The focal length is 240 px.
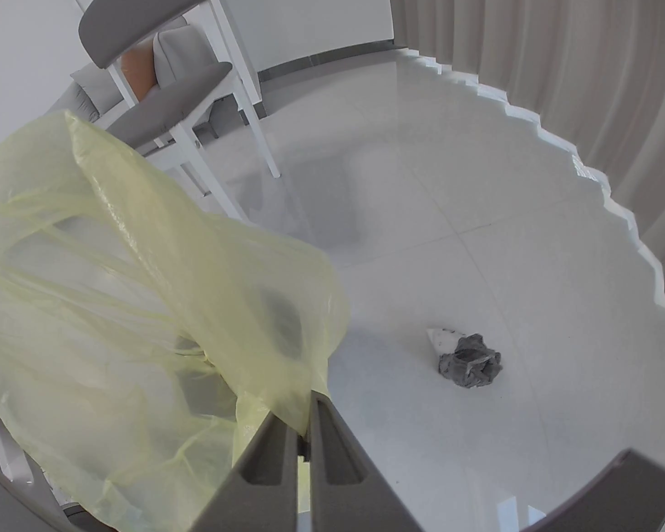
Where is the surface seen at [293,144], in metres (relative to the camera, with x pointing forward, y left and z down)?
(0.939, 0.155, -0.519)

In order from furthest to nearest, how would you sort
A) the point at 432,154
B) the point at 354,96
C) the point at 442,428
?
1. the point at 354,96
2. the point at 432,154
3. the point at 442,428

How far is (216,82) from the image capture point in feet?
1.226

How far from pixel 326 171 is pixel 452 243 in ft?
1.578

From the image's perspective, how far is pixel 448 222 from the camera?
619 millimetres

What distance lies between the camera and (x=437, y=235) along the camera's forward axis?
1.983ft

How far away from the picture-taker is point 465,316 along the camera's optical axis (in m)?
0.491

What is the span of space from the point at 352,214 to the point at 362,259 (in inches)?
6.23

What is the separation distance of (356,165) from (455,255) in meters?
0.454

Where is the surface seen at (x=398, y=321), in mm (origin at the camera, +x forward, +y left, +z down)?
(512, -146, 122)

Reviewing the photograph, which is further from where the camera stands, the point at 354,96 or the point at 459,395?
the point at 354,96

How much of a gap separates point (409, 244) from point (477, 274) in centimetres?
18.3

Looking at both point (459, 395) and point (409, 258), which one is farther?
point (409, 258)

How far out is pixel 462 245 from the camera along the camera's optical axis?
579mm

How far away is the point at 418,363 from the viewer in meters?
0.460

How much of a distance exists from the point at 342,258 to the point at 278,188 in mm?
382

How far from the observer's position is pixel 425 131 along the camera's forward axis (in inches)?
33.43

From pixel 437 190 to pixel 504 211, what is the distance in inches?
8.12

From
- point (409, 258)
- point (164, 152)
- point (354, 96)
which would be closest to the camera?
point (164, 152)

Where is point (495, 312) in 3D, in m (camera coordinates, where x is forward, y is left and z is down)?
(0.483, -0.375, 0.101)

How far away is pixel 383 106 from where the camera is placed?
3.289ft

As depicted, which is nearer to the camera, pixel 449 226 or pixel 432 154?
pixel 449 226

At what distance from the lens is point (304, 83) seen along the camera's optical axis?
1.332m
